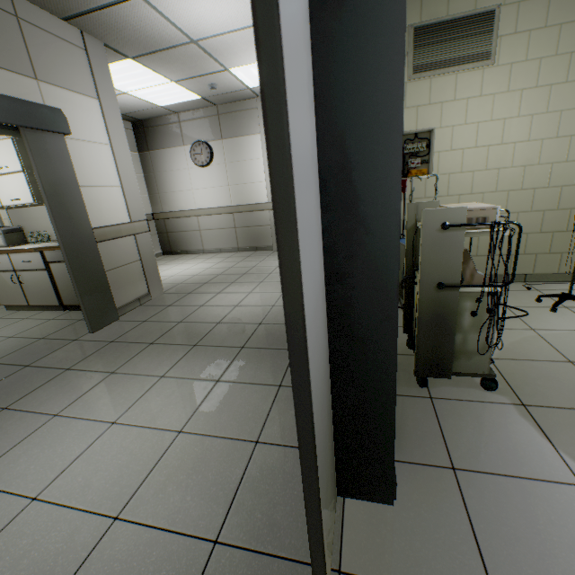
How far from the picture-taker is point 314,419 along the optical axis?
75cm

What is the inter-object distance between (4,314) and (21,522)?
14.0ft

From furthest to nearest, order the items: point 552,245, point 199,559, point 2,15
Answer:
point 552,245
point 2,15
point 199,559

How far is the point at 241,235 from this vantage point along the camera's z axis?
7242 mm

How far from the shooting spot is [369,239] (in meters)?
0.91

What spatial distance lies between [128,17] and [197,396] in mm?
4023

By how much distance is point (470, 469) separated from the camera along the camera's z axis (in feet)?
4.47

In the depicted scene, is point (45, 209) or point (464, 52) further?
point (45, 209)

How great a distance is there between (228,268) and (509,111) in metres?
4.71

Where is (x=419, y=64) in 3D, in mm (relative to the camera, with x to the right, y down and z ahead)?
(1418, -2406, 3098)

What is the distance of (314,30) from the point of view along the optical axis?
77 cm

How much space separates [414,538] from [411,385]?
956mm

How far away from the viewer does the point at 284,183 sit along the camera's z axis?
1.89 feet

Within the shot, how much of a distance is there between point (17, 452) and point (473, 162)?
472 centimetres

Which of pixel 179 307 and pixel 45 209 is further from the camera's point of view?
pixel 45 209

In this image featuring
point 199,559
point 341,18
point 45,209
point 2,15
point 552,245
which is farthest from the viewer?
point 45,209

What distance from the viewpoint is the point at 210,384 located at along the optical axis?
219 cm

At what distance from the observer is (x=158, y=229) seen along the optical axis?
7754 millimetres

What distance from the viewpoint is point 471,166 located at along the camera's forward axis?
330 cm

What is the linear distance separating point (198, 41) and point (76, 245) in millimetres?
3038

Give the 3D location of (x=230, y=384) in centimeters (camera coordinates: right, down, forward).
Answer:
(-43, 73, 216)

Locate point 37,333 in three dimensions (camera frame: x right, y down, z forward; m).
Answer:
(-3.02, 0.56, 3.47)

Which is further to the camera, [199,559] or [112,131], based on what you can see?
[112,131]
